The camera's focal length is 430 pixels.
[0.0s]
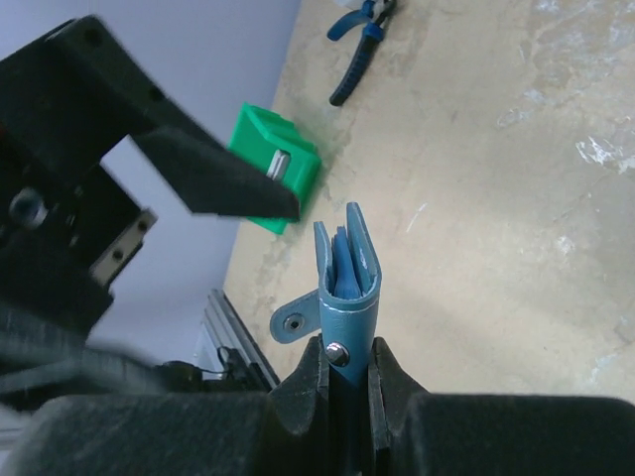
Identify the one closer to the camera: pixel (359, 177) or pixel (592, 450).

pixel (592, 450)

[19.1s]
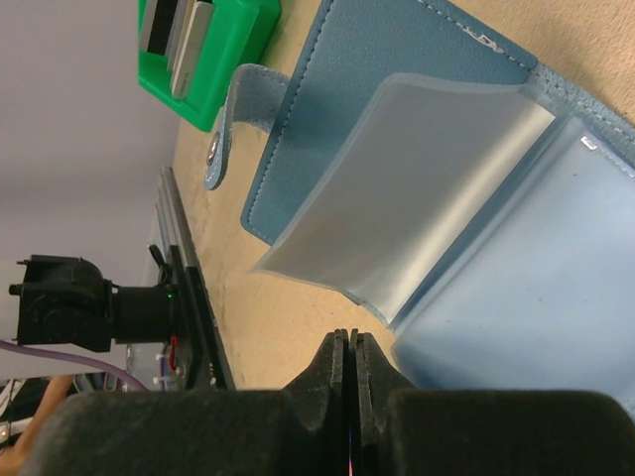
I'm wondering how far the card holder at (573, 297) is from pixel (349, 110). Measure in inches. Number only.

3.2

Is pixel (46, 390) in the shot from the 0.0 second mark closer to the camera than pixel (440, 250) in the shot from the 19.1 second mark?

Nope

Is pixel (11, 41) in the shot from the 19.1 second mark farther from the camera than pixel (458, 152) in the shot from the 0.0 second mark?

Yep

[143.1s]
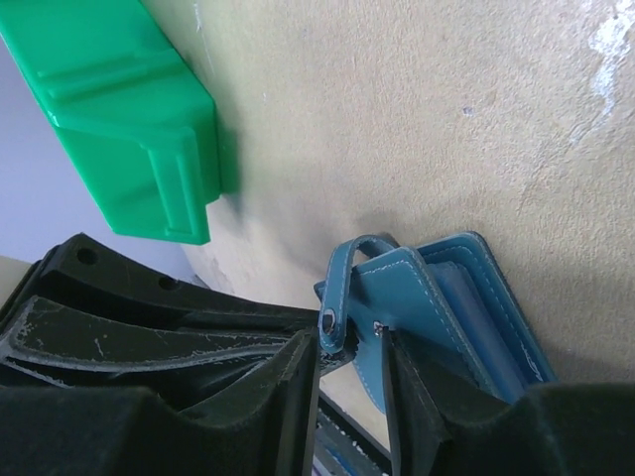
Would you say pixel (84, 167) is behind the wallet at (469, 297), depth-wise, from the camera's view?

Yep

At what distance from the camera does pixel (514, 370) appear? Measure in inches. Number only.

4.6

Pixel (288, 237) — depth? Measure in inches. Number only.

10.1

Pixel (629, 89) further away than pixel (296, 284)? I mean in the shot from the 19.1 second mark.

Nope

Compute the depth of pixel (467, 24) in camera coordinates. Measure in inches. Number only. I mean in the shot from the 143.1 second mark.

3.7

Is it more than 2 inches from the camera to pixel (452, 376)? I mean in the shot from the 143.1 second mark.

Yep

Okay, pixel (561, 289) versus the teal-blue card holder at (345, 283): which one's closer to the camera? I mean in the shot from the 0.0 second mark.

teal-blue card holder at (345, 283)

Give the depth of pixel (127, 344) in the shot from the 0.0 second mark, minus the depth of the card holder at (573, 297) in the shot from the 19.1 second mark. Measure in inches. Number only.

29.6

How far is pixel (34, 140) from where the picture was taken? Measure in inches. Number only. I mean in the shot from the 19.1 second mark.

24.9

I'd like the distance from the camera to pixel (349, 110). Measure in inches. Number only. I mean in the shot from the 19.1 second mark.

5.0

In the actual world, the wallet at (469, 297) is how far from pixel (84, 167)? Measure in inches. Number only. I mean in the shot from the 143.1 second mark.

12.5

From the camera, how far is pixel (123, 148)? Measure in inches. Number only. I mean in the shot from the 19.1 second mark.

26.7

